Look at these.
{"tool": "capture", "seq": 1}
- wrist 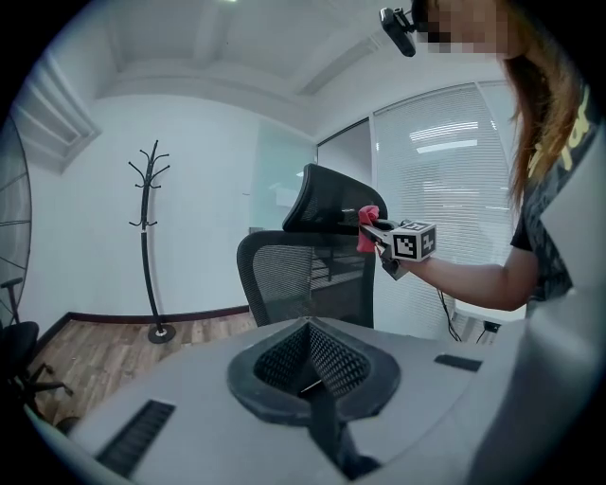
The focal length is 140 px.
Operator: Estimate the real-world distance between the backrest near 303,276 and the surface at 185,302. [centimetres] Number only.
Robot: 162.4
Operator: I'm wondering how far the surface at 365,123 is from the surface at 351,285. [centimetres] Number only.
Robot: 178.7
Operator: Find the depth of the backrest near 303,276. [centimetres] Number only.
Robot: 38.9
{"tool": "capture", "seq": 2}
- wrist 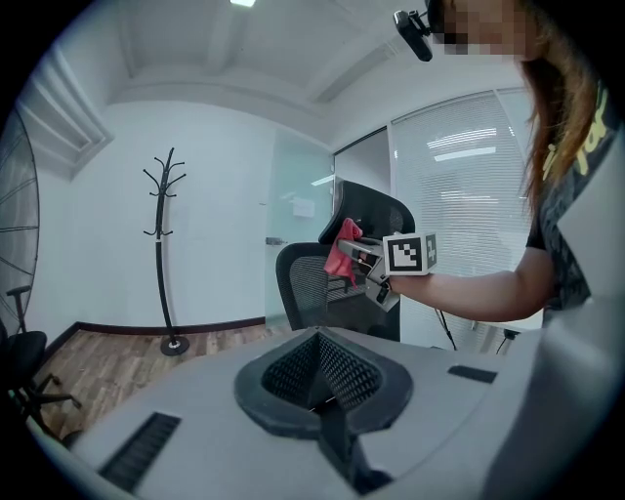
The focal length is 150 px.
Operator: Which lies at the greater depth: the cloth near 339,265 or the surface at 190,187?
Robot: surface at 190,187
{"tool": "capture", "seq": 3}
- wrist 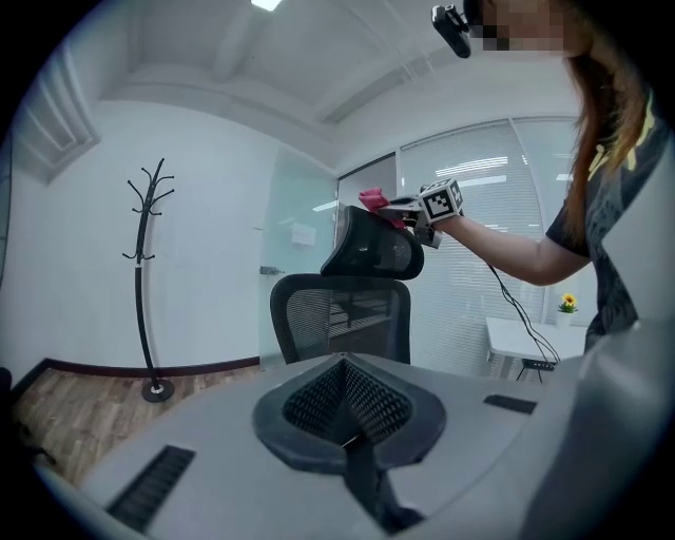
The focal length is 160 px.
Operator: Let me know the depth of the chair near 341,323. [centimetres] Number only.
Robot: 39.6
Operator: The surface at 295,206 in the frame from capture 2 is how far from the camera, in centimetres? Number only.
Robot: 173.3
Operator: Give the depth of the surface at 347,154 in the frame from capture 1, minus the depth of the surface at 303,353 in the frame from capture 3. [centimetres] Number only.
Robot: 121.6
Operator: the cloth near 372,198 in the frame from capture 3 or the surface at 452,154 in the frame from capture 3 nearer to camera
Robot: cloth near 372,198 in the frame from capture 3
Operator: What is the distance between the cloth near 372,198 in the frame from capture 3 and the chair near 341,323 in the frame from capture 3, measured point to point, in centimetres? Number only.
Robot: 33.1
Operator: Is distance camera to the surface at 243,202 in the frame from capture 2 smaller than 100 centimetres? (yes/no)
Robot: no
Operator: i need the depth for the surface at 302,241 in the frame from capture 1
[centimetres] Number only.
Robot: 38.9
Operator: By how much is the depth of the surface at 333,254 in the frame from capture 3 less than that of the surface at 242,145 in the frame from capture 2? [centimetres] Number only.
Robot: 102.0
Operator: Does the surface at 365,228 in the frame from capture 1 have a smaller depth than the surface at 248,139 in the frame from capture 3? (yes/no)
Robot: yes
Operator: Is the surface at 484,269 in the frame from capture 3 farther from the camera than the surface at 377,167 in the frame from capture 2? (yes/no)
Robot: no
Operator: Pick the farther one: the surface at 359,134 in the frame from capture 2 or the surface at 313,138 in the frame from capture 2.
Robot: surface at 313,138 in the frame from capture 2
